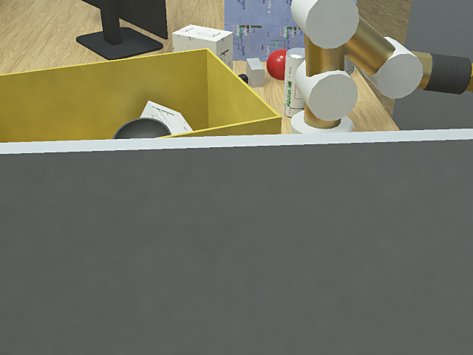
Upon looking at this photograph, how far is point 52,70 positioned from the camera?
0.889 m

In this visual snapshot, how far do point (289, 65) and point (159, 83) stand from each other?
263 mm

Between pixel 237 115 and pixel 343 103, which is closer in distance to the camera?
pixel 237 115

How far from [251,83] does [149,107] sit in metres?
0.375

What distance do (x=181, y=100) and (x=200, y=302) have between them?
0.516 meters

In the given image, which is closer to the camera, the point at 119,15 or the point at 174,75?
the point at 174,75

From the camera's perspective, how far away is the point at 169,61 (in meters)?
0.957

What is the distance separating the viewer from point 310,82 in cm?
95.9

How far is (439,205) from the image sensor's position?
523mm

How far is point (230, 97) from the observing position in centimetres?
90.3

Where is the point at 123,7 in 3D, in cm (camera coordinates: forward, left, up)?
(140.9, 29.0, 43.6)

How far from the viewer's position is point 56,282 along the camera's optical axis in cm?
54.0

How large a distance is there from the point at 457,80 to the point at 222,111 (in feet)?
1.481

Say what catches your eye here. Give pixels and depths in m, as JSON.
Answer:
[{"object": "monitor", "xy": [129, 38], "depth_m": 1.524}]

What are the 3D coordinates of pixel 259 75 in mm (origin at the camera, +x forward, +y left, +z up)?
(1243, -51, 230)

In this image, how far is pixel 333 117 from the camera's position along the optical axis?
98.0 cm

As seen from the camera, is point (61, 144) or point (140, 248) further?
point (140, 248)

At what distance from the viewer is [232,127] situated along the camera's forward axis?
720 millimetres
